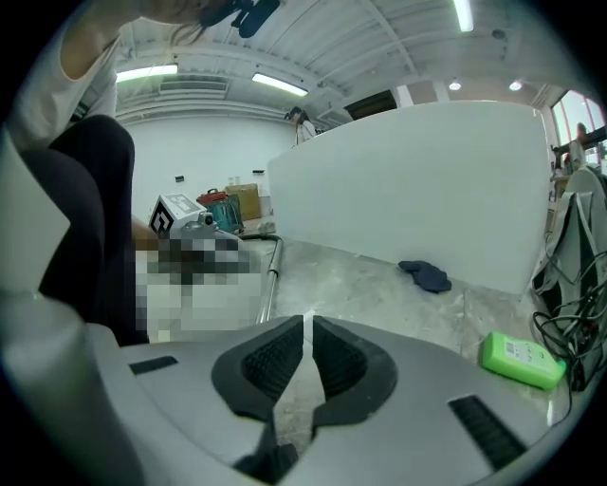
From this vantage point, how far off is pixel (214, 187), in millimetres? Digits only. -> 2681
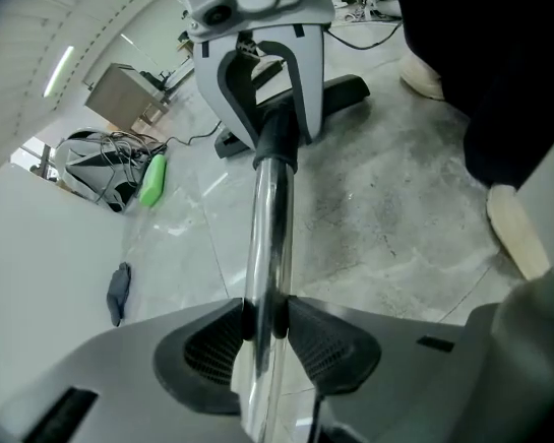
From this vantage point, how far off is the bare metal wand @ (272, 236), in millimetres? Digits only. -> 98
